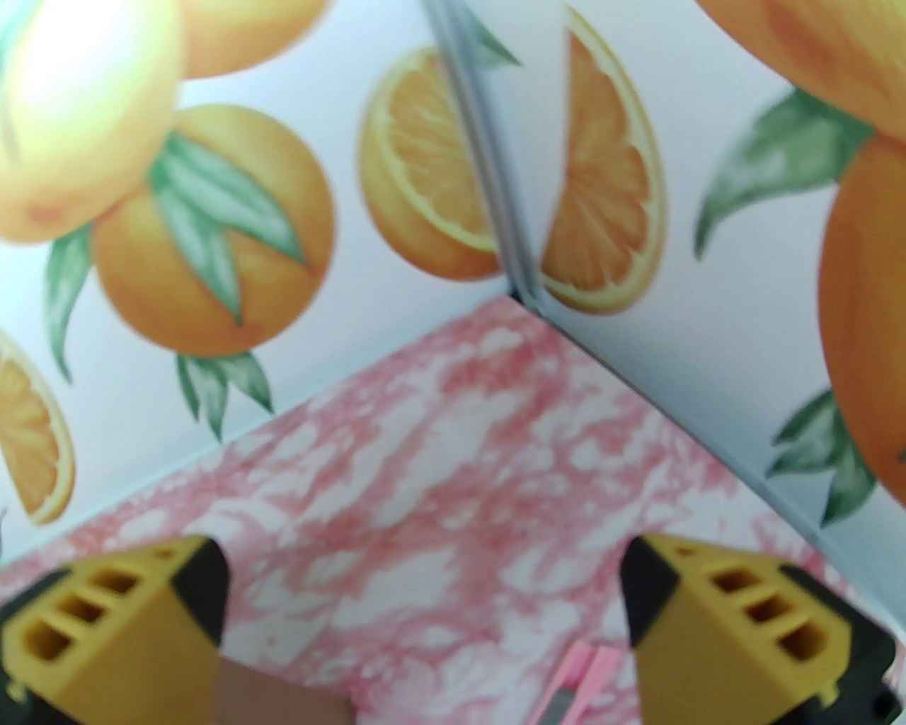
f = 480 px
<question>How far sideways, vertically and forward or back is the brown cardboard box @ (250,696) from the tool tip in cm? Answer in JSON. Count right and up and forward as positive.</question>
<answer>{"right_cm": -9.4, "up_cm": -16.4, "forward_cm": 1.4}</answer>
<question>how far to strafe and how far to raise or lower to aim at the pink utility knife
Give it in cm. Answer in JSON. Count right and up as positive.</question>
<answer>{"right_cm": 10.3, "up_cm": -21.2}</answer>
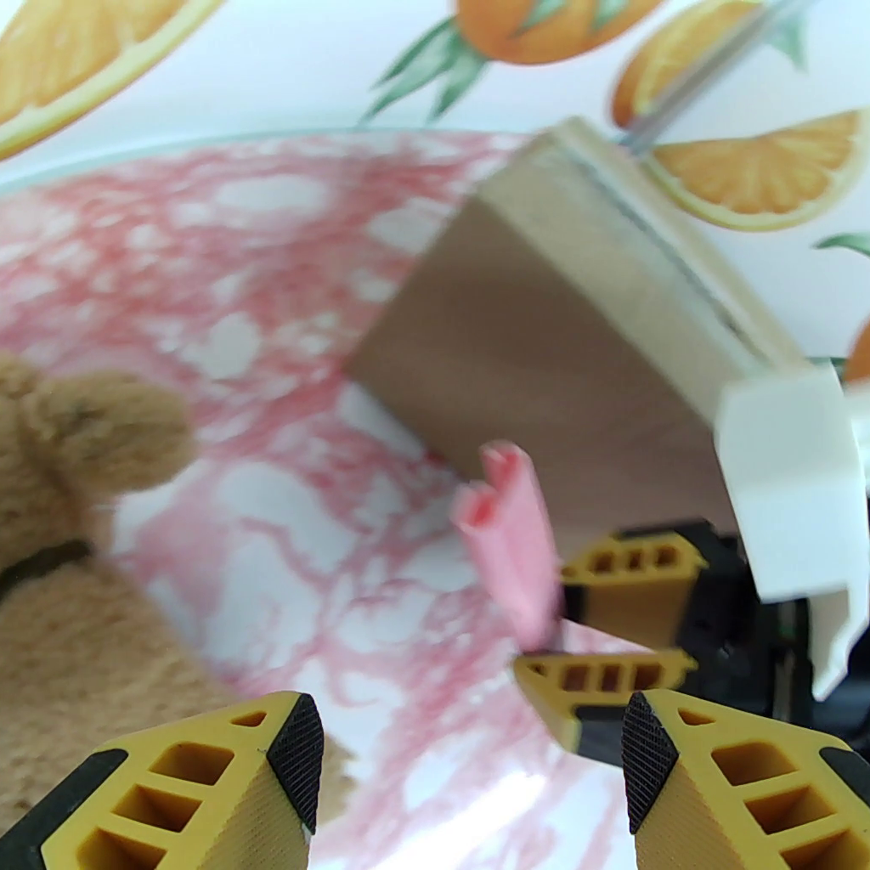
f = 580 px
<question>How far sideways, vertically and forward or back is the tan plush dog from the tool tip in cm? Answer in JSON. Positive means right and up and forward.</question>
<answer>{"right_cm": -11.0, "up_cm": -3.2, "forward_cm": 2.6}</answer>
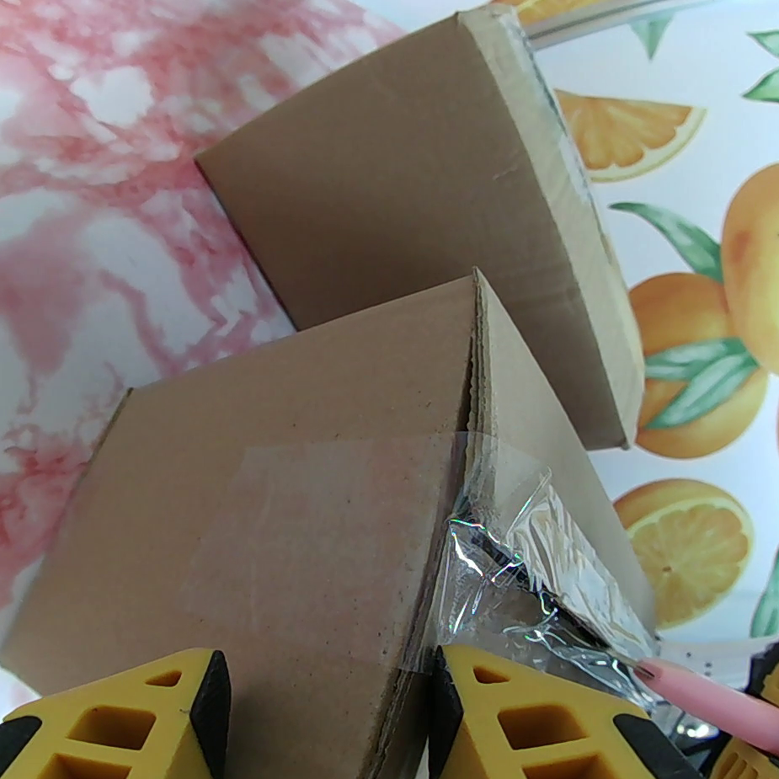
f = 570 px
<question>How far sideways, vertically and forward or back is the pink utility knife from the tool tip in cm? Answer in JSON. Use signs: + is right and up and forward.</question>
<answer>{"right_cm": 11.4, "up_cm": -3.6, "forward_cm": -1.9}</answer>
